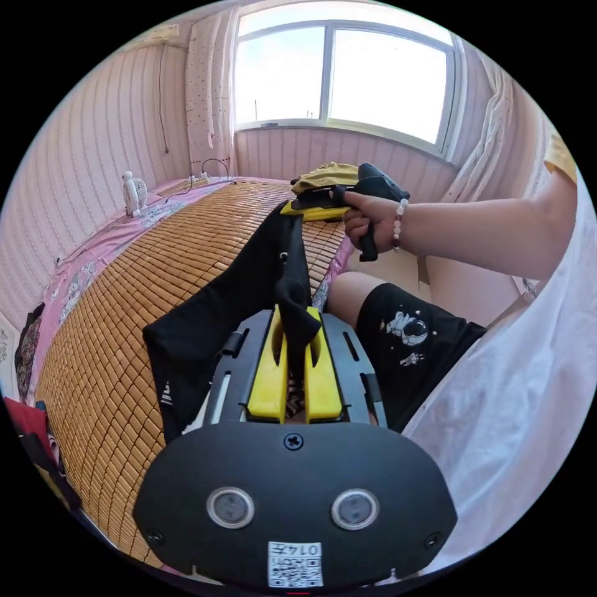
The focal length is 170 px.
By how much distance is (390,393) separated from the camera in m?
0.23

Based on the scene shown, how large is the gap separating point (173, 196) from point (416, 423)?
60.64 inches

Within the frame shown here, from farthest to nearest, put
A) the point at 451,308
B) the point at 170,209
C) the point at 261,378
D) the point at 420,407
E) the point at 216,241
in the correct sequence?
the point at 451,308
the point at 170,209
the point at 216,241
the point at 420,407
the point at 261,378

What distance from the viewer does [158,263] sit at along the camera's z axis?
462 millimetres

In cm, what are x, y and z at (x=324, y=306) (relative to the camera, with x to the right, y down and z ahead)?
(6.0, 0.6, 43.3)

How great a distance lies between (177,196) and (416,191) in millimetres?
1752

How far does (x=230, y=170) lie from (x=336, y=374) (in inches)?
75.08

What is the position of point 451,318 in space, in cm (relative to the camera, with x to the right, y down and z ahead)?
(25.9, 2.4, 23.5)

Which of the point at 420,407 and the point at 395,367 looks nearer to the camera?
the point at 420,407

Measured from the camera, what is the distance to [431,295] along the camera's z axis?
1.35 m

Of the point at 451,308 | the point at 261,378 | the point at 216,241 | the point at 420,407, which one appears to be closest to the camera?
the point at 261,378

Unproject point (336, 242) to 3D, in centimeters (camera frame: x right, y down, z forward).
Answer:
(11.4, -19.7, 53.1)

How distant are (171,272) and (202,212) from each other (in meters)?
0.41

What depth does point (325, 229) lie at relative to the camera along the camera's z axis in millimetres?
575

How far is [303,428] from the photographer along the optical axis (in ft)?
0.16

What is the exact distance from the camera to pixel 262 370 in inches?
2.93

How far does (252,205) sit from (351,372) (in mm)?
826

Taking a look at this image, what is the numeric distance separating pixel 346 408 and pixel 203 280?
46.2cm

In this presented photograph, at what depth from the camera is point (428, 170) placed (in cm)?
84.5

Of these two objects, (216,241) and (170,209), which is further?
(170,209)

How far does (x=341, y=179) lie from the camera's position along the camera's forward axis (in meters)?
0.60

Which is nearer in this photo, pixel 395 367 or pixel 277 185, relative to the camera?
pixel 395 367

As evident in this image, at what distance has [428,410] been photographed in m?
0.15
